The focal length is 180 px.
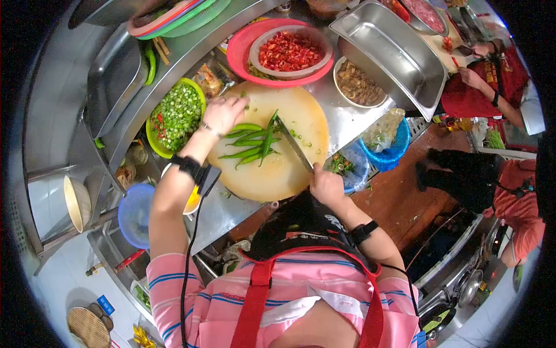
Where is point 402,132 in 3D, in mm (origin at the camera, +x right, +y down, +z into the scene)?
(769, -277, 893)

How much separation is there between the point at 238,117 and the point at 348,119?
0.324 m

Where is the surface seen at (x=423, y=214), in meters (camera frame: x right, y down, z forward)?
(1.293, 0.342, 1.183)

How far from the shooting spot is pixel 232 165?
52.0cm

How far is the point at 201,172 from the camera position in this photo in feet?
1.126

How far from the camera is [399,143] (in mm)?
905

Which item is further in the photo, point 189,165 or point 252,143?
point 252,143

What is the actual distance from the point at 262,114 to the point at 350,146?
2.372 ft

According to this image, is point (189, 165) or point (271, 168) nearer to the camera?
point (189, 165)

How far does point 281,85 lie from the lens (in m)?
0.371

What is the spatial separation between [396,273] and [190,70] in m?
0.816

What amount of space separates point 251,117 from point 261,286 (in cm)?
42.6

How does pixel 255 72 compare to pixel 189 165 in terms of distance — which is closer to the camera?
pixel 189 165

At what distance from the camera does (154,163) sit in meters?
0.558

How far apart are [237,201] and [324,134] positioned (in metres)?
0.344

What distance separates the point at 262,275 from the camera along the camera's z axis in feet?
0.718

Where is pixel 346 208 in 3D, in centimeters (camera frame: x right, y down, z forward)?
(15.5, 7.4, 38.8)

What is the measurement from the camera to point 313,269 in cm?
23.7

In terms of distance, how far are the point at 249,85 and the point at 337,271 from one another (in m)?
0.501

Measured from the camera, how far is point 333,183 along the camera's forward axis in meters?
0.411

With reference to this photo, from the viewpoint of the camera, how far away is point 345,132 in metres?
0.505
